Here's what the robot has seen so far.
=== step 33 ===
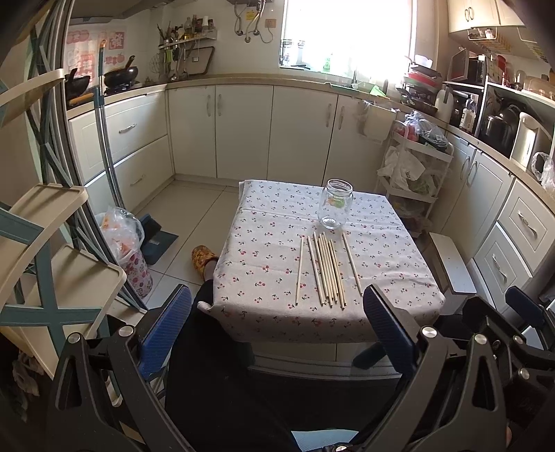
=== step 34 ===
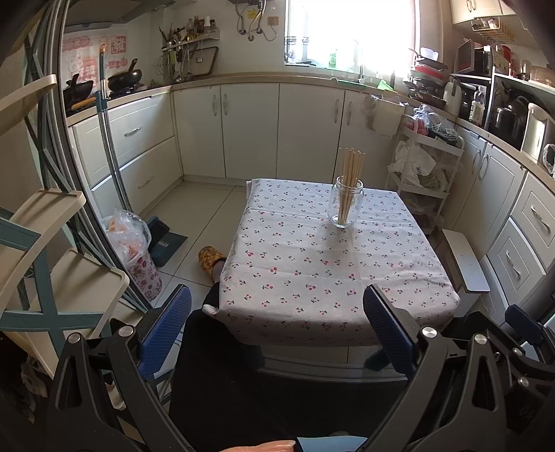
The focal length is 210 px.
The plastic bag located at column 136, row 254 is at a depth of 0.651 m.
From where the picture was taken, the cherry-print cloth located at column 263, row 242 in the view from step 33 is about 0.501 m away.
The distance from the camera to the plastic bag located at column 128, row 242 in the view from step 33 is 0.637 m.
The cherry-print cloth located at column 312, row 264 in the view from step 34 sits 0.441 m from the camera.
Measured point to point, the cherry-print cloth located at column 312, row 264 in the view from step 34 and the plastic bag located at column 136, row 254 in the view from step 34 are 0.620 m apart.
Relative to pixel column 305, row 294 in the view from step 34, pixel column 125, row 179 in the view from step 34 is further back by 0.592 m.
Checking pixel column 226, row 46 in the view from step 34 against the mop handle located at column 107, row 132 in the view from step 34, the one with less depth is the mop handle located at column 107, row 132 in the view from step 34.
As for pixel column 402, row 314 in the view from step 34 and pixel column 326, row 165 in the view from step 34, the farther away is pixel column 326, row 165 in the view from step 34.
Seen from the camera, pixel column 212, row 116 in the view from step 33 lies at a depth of 1.219 m.
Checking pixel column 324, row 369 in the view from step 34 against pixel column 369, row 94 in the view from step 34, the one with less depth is pixel column 324, row 369 in the view from step 34.
